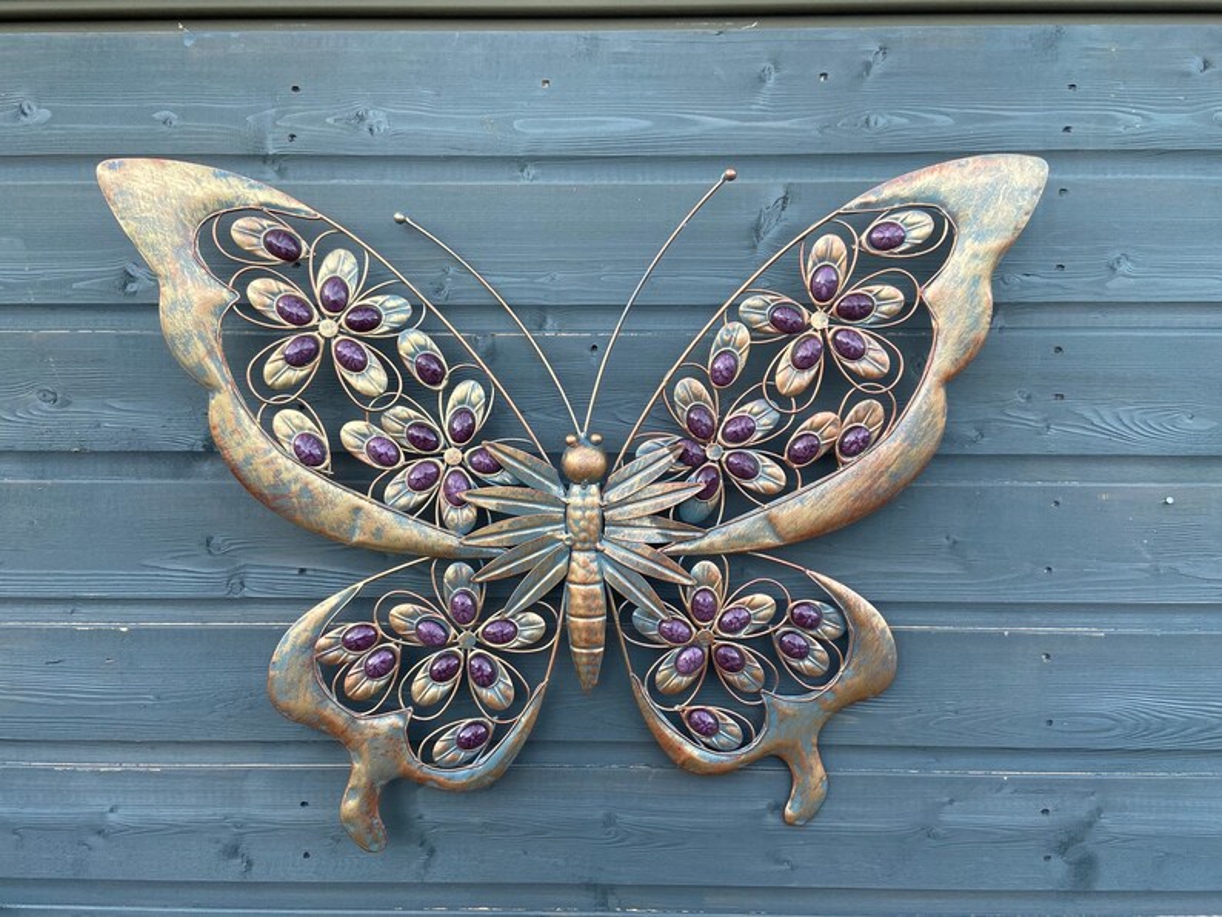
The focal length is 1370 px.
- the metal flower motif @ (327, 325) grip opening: 10.9 centimetres.
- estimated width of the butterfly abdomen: 2.8 centimetres.
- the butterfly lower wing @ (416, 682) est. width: 21.8 centimetres.
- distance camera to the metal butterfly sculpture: 103.1 centimetres.
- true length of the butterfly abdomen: 15.5 centimetres.
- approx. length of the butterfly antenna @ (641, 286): 22.5 centimetres.
